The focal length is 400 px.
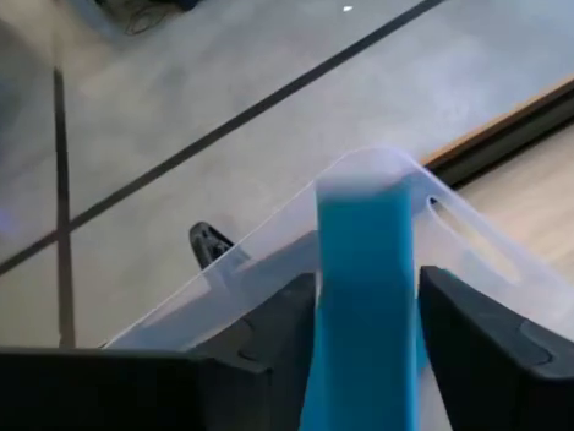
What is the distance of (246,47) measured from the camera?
196.0 cm

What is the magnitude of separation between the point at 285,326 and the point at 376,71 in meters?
1.613

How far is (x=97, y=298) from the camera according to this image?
1509 millimetres

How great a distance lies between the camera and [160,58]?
2.234m

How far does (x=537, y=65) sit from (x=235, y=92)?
1.202 meters

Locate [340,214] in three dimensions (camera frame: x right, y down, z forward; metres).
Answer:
(0.015, 0.000, 0.107)

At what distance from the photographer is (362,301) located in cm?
10.3

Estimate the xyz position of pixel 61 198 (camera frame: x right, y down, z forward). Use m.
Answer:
(-1.044, -0.077, 1.918)

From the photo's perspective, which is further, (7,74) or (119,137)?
(7,74)

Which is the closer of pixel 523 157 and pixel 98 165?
pixel 523 157

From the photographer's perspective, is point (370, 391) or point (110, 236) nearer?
point (370, 391)

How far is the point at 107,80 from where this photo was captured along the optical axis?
2.338m

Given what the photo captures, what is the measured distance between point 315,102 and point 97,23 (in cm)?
184.5

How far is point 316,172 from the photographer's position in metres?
1.399

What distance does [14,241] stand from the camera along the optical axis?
190.0cm

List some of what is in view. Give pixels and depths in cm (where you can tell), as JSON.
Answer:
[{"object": "long blue block", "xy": [365, 289], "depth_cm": 10.4}, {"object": "clear tub", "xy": [497, 260]}]

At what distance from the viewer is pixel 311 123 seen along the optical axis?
1.527 m

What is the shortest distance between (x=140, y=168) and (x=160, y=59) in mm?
772
